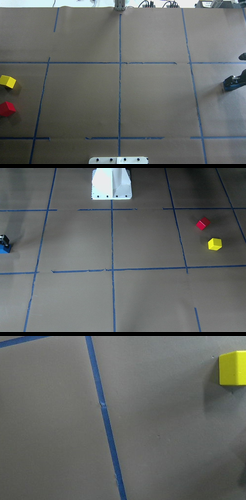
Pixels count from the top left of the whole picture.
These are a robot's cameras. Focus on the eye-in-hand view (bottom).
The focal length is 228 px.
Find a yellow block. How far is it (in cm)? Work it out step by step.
Position in the image: (235, 367)
Edge pixels: (235, 351), (235, 385)
Size in the image = 385 - 351 = 34 px
Real size ~ 4.9 cm
Distance from the camera = focal length * real size / size in the image = 228 * 4.9 / 34 = 32.9 cm
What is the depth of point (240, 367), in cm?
31.6
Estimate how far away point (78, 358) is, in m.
0.371
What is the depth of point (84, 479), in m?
0.371
